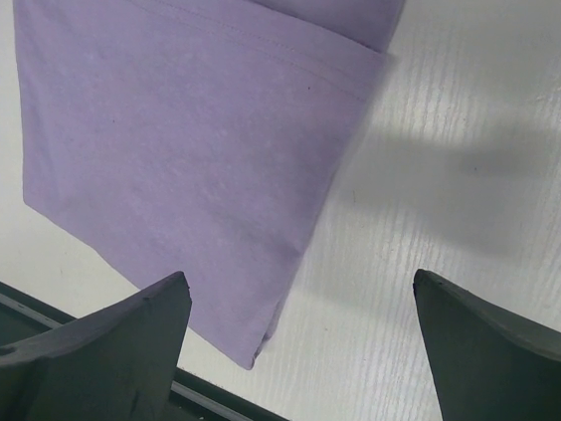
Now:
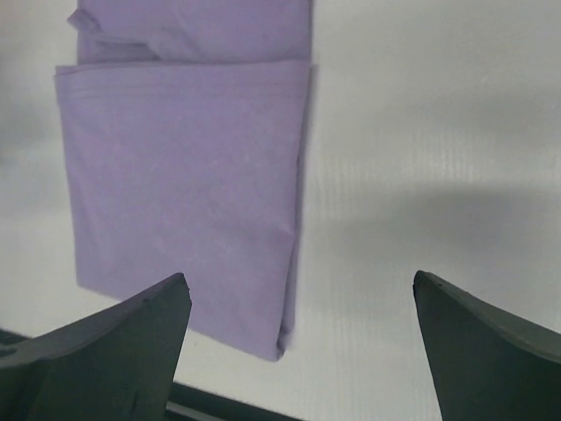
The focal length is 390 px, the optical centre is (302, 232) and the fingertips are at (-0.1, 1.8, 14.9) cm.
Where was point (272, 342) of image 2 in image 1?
[250, 353]
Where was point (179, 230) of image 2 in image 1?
[161, 197]
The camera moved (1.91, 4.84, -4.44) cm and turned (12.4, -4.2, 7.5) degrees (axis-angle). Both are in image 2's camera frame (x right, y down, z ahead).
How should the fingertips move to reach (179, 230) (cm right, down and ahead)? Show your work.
In image 1: (161, 197)
Lens distortion: small
Corrected for the turn = (161, 197) rotated by (-12.4, 4.2, -7.5) degrees = (194, 298)
Shift in y = 298 - 230 = 68 px
Pixels from centre = 298 - 232 = 66 px
Depth = (focal length · move down - pixels from centre · move ahead) / shift = (390 · 4.84 - 66 · (-4.44)) / 68 = (1887.6 - (-293.04)) / 68 = 2180.64 / 68 = 32.1 cm
Right of the camera = (x - centre x) · depth / focal length = (179 - 302) · 32.1 / 390 = -10.1 cm
Down from the camera = (y - centre y) · depth / focal length = (230 - 232) · 32.1 / 390 = -0.2 cm
Offset = (right, down, depth) - fingertips = (-10.1, -0.2, 32.1) - (-0.1, 1.8, 14.9) = (-10.0, -2.0, 17.2) cm
If I closed now, would that point be between the fingertips? no
